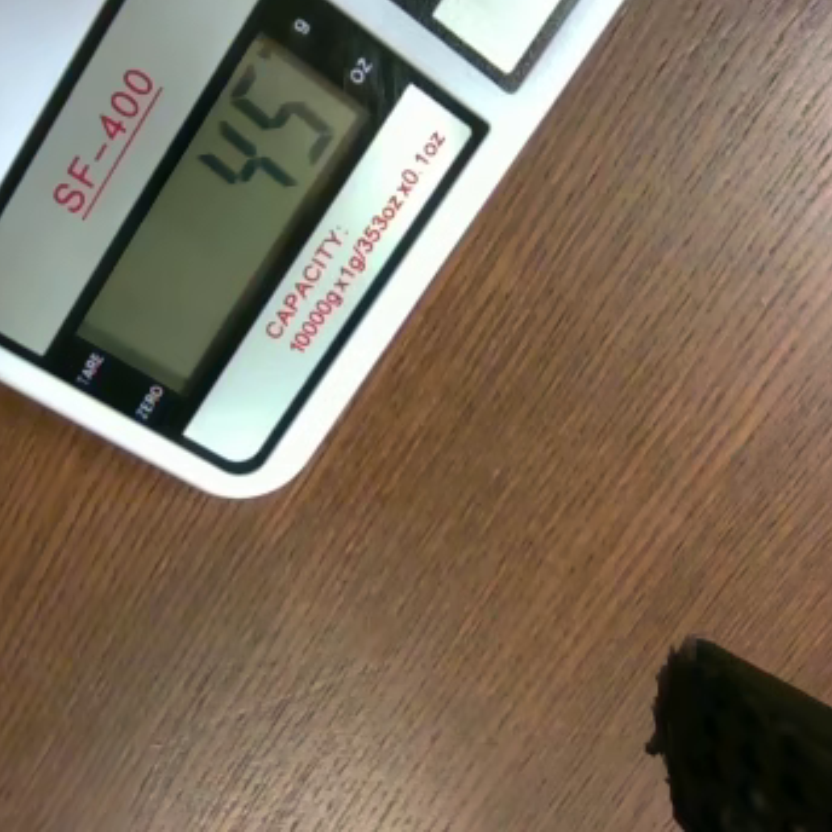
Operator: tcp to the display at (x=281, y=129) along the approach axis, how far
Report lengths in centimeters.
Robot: 5.1 cm
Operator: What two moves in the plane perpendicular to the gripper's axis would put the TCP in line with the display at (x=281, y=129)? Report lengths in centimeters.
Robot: Left 0.3 cm; up 5.7 cm
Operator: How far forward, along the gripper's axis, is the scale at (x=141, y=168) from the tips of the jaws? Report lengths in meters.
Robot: 0.047 m
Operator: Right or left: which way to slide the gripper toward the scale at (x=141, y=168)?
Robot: Left
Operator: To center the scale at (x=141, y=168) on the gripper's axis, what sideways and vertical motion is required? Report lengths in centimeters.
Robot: Left 2.3 cm; up 5.2 cm
